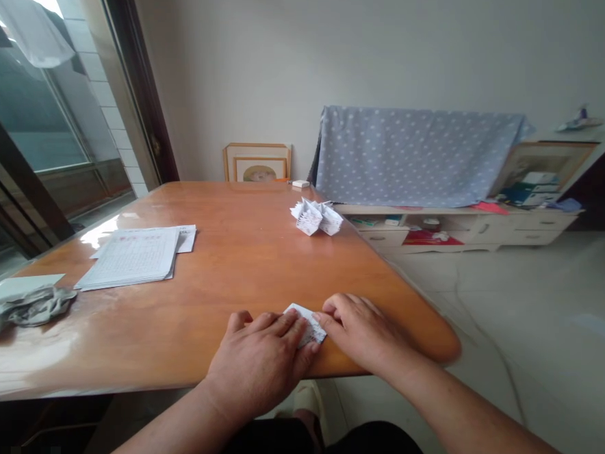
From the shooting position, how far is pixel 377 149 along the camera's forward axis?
4.930ft

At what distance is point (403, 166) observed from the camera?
1.633 meters

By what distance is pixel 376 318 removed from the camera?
0.299m

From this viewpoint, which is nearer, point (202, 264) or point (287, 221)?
point (202, 264)

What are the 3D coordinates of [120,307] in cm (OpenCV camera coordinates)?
(-31.1, 18.3, 33.7)

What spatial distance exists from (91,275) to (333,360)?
1.606ft

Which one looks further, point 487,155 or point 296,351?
point 487,155

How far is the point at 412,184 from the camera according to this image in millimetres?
1746

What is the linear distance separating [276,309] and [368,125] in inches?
58.72

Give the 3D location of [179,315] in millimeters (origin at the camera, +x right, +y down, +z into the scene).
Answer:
(-202, 193, 334)

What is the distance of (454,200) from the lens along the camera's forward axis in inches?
74.41

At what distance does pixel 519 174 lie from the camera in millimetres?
2149

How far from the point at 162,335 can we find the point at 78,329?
13.1 cm

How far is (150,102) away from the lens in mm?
1074

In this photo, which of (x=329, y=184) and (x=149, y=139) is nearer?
(x=149, y=139)

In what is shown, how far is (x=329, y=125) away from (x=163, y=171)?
3.538 ft

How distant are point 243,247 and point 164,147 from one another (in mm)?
1202

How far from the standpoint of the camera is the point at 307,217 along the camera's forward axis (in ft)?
1.985

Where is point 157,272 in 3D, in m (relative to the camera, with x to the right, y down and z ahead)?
(-0.297, 0.125, 0.413)

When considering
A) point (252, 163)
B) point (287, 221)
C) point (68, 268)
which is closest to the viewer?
point (68, 268)

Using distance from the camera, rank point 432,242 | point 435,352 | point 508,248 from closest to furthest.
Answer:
point 435,352, point 432,242, point 508,248

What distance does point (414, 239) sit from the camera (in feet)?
6.838

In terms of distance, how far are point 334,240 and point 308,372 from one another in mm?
417
